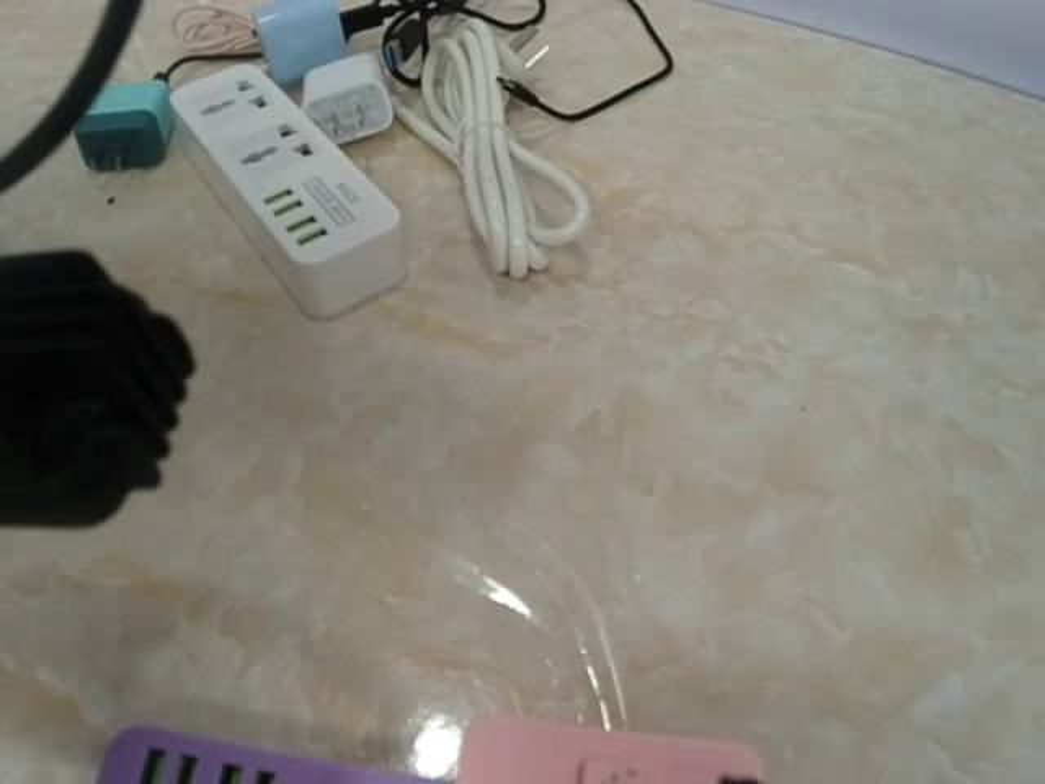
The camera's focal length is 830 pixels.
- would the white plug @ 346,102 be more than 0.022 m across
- yes
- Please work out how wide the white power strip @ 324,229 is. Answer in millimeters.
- ~55 mm
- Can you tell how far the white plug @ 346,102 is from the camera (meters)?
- ~0.379 m
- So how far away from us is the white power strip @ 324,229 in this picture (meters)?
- ~0.323 m
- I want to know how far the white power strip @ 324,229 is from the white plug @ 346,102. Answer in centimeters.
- ~9.2 cm
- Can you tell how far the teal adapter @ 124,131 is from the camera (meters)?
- ~0.379 m
